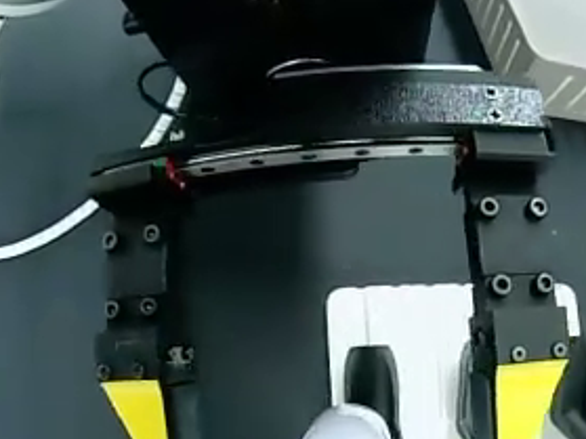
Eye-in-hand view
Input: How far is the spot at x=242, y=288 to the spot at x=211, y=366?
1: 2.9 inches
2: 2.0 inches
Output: 2
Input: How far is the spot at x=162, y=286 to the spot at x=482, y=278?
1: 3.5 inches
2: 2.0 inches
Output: 1
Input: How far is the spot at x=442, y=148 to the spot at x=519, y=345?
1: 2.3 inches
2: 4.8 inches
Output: 1
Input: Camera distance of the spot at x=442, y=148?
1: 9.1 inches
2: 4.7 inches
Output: 2
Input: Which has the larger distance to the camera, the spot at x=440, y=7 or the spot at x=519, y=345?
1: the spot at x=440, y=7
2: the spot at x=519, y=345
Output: 1
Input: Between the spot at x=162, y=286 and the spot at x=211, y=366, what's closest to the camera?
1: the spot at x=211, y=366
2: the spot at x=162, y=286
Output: 2
